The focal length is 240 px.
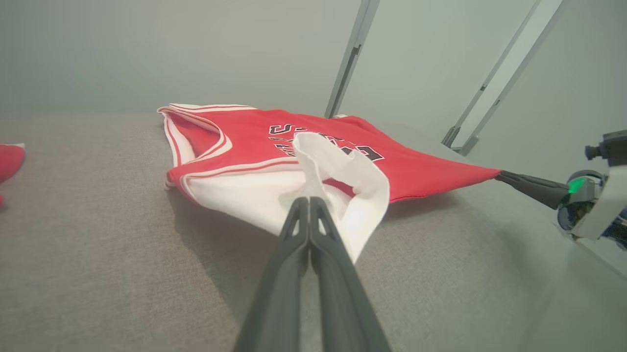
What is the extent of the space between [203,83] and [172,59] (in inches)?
3.42

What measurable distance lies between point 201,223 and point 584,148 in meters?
1.409

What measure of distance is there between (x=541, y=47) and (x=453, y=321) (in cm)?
147.9

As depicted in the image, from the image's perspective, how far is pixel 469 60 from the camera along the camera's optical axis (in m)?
1.104

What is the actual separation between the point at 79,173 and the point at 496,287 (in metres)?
0.456

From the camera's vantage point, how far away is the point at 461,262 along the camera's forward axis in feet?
0.926

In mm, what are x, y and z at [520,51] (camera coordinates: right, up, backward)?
(1026, 674, -1144)

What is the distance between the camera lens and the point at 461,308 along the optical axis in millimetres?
236

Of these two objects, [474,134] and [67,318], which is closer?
[67,318]

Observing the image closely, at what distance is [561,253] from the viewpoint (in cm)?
38.9

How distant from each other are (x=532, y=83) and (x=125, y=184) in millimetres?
1590

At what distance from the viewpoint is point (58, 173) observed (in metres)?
0.209

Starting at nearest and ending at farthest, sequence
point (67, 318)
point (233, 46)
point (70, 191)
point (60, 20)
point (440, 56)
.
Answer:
point (67, 318) → point (70, 191) → point (60, 20) → point (233, 46) → point (440, 56)

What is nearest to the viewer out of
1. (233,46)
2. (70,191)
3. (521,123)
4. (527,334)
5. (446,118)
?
(70,191)

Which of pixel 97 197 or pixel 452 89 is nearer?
pixel 97 197

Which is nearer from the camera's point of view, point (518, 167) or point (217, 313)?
point (217, 313)

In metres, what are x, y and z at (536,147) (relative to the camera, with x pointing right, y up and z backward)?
(1.051, 0.187, -1.102)

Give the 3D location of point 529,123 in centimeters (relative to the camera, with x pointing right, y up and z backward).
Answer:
(103.4, 30.4, -112.3)

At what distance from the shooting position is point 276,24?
24.54 inches

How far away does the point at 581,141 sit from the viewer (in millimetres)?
915

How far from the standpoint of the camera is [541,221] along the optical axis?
0.456m

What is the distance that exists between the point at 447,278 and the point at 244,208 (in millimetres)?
230

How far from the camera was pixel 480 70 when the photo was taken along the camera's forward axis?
119.7cm
